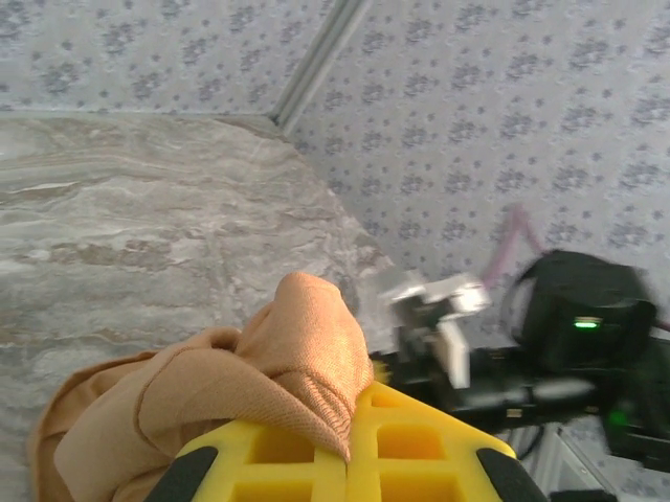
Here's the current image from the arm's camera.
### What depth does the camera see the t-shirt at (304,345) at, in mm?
81

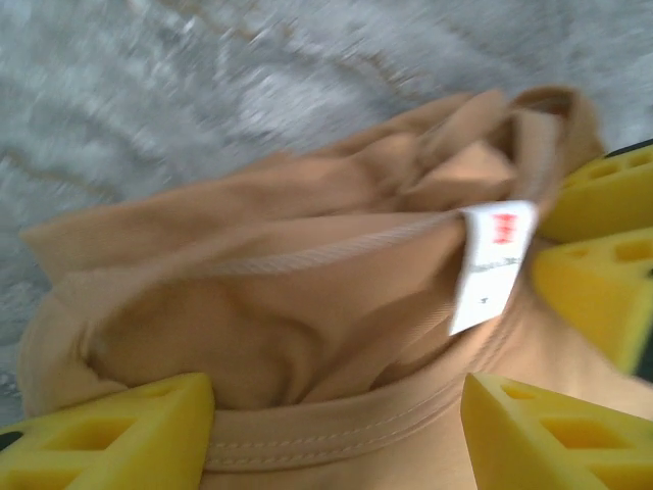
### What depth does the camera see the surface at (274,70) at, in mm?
133

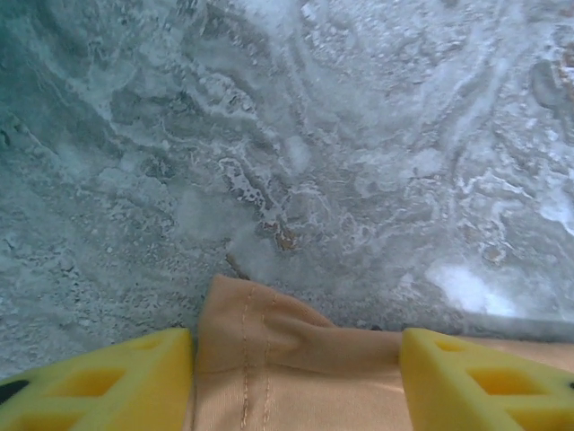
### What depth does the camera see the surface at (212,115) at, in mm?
100

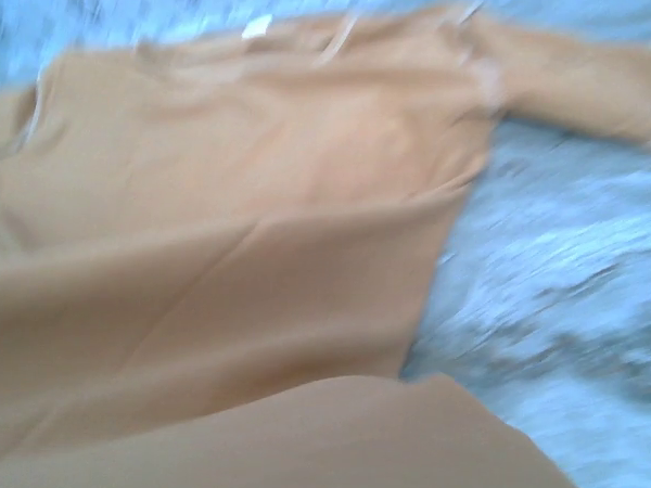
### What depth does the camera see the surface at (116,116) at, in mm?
385

